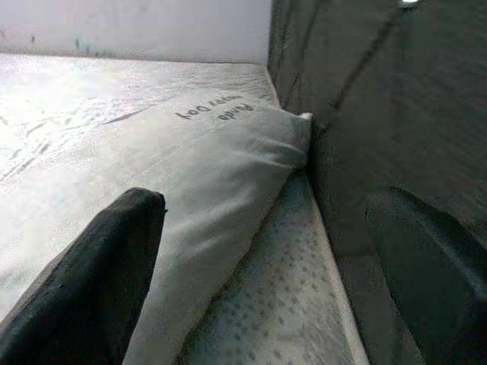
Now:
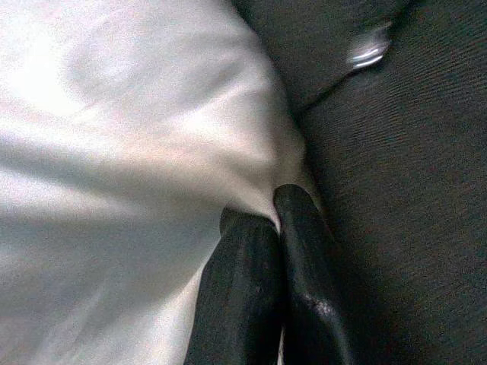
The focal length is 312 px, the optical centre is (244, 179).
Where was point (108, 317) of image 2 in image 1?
out of view
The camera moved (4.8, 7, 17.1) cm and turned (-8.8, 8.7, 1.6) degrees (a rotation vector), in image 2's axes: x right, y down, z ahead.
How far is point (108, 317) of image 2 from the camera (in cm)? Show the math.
Match in image 1: out of view, so can't triangulate
Depth ≈ 9.0 cm
